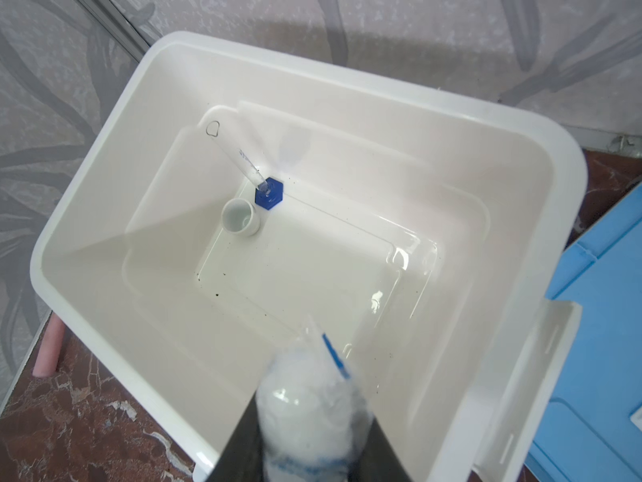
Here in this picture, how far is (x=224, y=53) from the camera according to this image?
0.210 m

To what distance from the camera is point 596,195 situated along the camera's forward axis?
0.285m

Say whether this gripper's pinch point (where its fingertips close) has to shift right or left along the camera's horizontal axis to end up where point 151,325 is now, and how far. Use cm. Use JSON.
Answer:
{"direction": "left", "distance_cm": 14.1}

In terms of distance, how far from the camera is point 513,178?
0.562ft

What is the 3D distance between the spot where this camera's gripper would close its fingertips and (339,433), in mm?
30

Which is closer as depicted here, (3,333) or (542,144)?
(542,144)

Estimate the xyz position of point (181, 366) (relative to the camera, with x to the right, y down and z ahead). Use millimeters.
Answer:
(-107, 90, 200)

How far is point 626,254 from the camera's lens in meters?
0.263

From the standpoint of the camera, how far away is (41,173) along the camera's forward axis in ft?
1.381

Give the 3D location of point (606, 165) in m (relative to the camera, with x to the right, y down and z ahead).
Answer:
(0.283, -0.070, 0.290)

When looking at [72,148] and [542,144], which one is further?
[72,148]

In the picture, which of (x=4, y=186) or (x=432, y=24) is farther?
(x=4, y=186)

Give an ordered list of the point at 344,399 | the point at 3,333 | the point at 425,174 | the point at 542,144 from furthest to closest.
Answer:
1. the point at 3,333
2. the point at 425,174
3. the point at 542,144
4. the point at 344,399

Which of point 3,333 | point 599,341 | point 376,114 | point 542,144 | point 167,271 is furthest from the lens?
point 3,333

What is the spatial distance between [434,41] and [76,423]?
64.7 centimetres

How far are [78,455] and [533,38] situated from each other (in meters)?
0.700

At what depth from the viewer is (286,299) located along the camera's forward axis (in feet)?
1.080

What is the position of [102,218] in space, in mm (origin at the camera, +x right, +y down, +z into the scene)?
(-204, -19, 239)

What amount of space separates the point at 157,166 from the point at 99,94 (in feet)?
1.134

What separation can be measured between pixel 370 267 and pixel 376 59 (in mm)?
241

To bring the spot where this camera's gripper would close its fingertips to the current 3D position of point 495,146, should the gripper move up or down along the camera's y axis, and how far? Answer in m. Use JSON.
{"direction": "up", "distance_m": 0.100}

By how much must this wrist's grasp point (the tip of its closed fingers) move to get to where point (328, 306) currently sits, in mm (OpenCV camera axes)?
(14, 20, 222)

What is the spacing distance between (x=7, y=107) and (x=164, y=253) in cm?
33.8

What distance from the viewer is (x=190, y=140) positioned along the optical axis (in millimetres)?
288

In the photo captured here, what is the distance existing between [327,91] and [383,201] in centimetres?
12.5

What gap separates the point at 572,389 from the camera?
25.0 centimetres

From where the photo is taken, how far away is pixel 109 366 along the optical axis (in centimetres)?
17.3
